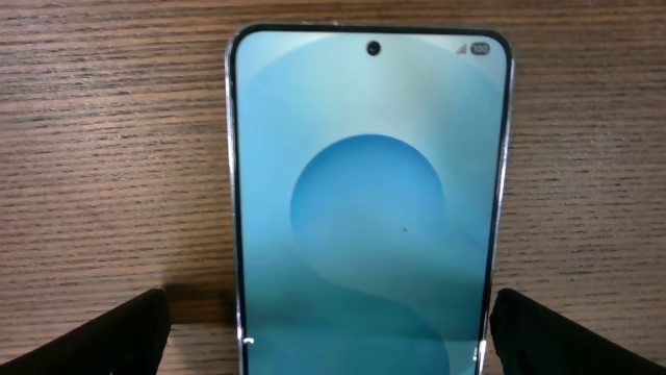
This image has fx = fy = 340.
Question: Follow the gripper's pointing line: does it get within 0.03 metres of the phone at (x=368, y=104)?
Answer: No.

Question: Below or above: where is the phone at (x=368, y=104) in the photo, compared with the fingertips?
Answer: Above.

